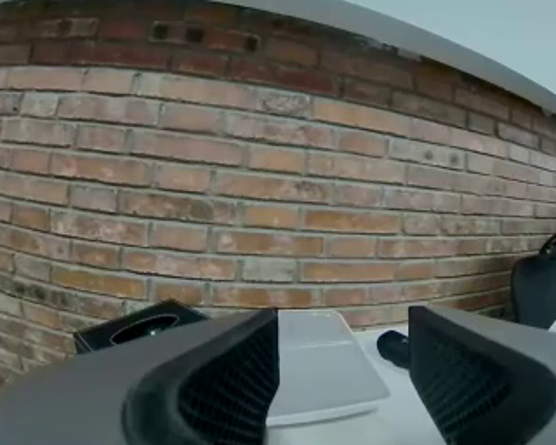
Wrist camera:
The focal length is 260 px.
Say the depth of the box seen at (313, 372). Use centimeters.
36.4 cm

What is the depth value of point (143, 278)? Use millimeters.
540 mm

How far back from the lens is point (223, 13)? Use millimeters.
445 mm

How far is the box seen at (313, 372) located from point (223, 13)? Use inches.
26.3 in

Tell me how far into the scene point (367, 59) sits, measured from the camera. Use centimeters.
48.4 cm

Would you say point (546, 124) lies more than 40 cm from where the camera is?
yep

